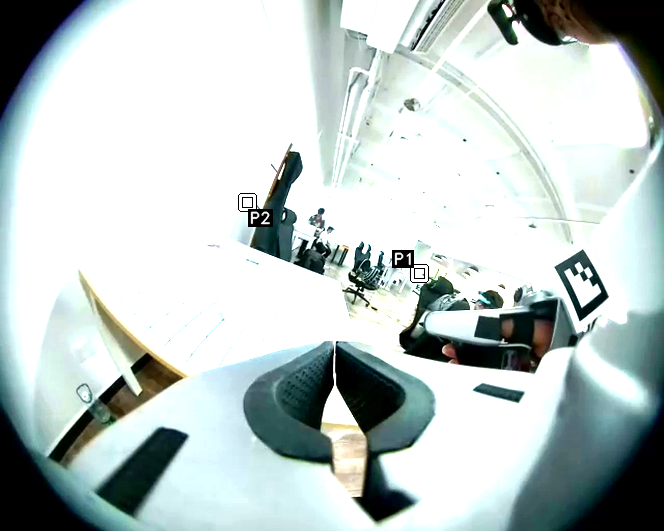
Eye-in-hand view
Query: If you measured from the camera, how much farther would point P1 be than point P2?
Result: My estimate is 395 cm.
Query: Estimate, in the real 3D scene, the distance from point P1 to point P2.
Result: Estimated: 563 cm.
